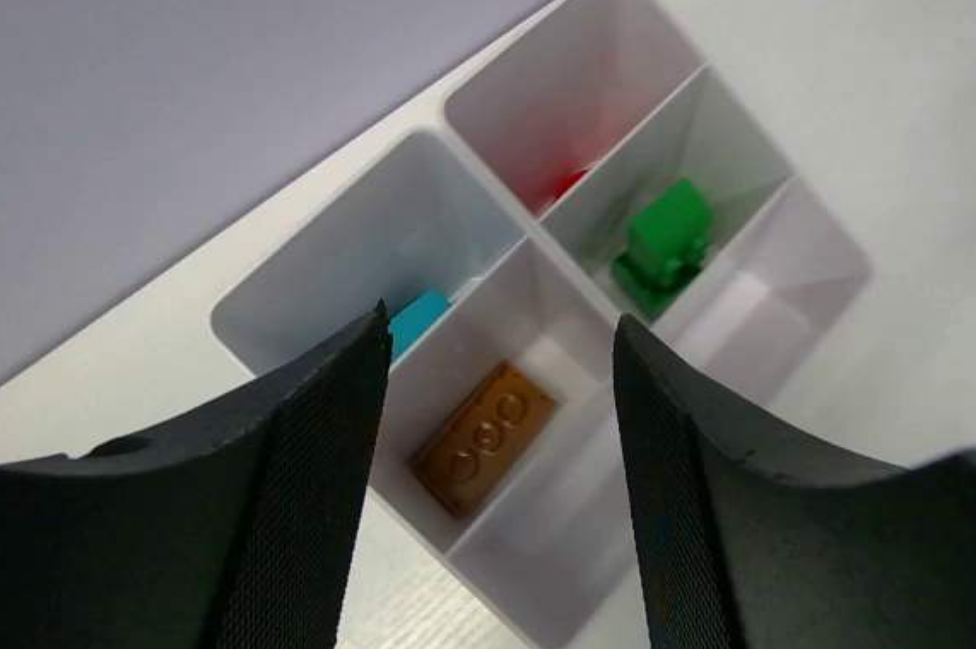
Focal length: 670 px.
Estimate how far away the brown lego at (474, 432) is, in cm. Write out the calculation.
Physical size ~ 3.4 cm
Edges: (454, 414), (511, 464)
Size in the image = sqrt((511 - 454)**2 + (464 - 414)**2) = 76 px
Depth = focal length * physical size / size in the image = 670 * 3.4 / 76 = 30.0 cm
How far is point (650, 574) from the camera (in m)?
0.10
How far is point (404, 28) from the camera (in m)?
0.35
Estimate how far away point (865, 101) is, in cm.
37.1
